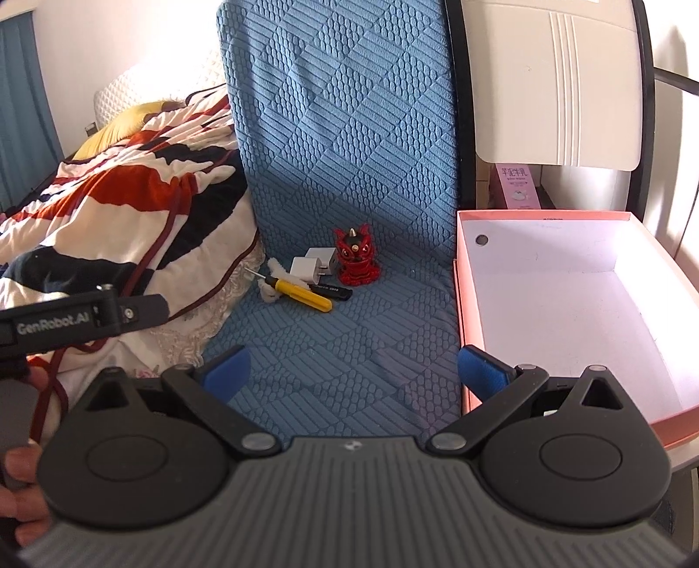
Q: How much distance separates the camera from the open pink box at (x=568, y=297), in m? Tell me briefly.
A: Maybe 0.417 metres.
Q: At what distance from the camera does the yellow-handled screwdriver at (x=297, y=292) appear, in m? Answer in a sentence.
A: I'd estimate 0.496 metres.
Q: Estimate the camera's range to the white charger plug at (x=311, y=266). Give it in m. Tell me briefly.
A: Approximately 0.530 metres.
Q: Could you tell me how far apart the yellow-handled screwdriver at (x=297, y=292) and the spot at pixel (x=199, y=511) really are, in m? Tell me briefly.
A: Around 0.461 metres.
